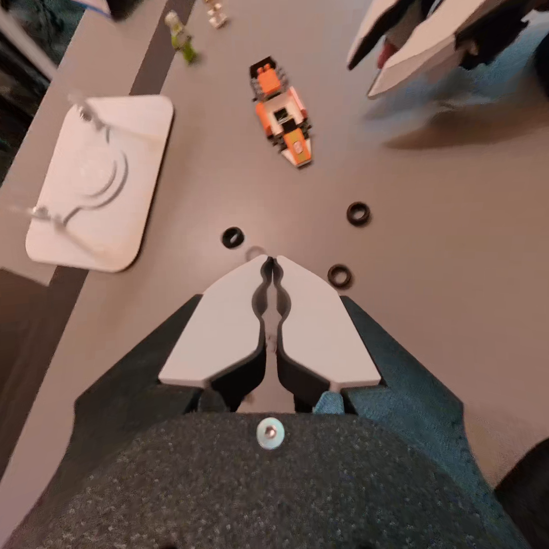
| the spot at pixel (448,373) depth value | 18.7 cm. |
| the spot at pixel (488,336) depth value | 18.5 cm. |
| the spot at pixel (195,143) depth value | 27.4 cm. |
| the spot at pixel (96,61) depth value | 33.1 cm. |
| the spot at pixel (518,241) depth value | 19.3 cm. |
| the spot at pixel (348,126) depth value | 24.1 cm. |
